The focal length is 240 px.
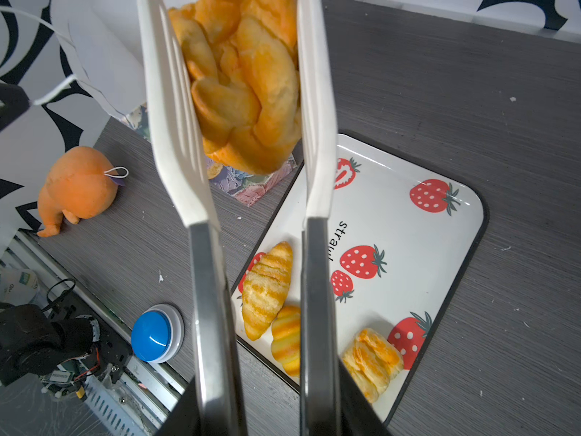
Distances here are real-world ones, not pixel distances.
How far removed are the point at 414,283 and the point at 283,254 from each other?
0.19 m

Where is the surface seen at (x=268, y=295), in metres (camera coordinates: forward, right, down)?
(0.339, -0.033, 0.102)

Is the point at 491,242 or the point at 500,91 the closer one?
the point at 491,242

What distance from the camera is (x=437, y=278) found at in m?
0.35

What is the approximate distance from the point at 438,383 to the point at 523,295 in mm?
151

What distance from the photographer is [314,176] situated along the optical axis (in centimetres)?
7.2

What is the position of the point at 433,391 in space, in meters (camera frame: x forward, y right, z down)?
(0.328, 0.183, 0.209)

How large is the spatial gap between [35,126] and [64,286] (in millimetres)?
323

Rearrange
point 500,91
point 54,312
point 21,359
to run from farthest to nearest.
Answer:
point 54,312
point 500,91
point 21,359

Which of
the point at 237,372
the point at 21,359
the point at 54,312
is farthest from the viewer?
the point at 54,312

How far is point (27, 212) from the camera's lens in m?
0.52

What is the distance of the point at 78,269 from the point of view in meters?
0.47

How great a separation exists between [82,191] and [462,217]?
2.008 ft

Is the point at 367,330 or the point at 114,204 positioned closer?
the point at 367,330

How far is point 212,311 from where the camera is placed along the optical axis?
2.34 inches

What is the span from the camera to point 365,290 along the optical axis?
363mm

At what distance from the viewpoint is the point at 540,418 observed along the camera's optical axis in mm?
306

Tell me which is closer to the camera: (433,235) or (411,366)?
(411,366)

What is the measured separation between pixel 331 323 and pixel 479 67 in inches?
20.18

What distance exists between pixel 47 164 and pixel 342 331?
70.7 centimetres

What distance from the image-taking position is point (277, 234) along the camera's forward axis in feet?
1.31

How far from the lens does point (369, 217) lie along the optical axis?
1.261 ft

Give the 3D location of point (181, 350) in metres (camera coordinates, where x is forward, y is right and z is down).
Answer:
(0.395, -0.184, 0.208)
